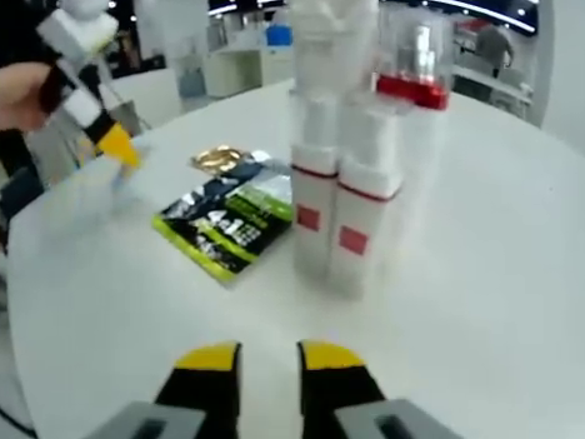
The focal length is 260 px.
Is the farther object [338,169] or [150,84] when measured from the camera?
[150,84]

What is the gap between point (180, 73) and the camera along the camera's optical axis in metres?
3.296

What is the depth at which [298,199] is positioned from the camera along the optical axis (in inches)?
5.82

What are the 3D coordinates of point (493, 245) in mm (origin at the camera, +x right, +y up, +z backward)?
(197, -23, -201)

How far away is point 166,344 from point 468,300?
217 mm

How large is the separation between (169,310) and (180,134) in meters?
0.363

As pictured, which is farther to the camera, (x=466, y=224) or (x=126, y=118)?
(x=126, y=118)

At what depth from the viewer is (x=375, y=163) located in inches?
4.26

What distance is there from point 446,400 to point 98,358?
9.03 inches

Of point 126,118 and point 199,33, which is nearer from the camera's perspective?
point 126,118

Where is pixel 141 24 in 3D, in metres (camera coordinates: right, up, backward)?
(-2.303, 3.195, -2.815)

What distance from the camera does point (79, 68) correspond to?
15.4 centimetres

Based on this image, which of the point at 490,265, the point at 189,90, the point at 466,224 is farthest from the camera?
the point at 189,90

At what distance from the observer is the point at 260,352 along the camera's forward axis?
0.142 meters

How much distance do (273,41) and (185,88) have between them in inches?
68.07

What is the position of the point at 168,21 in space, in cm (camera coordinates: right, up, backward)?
(-178.1, 303.9, -280.3)

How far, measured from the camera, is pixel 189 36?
3.116 metres

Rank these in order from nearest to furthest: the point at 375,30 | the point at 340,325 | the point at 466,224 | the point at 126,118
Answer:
the point at 375,30 < the point at 340,325 < the point at 466,224 < the point at 126,118

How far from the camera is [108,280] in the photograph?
7.08 inches

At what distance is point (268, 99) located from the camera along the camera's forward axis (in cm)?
57.0

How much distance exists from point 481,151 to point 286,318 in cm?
44.3

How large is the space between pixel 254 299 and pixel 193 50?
434.8 cm

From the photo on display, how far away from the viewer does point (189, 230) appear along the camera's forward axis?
22.1 cm
